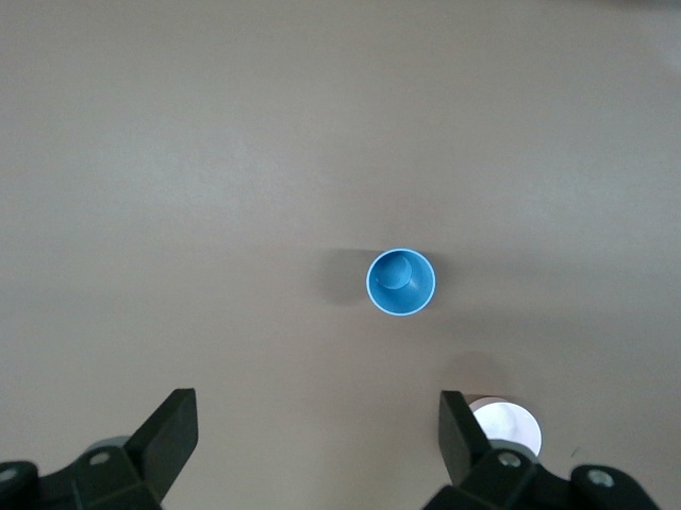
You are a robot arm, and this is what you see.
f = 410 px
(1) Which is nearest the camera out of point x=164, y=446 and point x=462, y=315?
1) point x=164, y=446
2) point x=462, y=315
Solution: 1
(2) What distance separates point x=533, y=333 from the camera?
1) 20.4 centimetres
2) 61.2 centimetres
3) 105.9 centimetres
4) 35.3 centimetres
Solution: 2
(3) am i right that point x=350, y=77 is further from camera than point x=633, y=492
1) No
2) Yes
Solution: 2
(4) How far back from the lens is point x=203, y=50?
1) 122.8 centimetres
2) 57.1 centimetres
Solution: 2
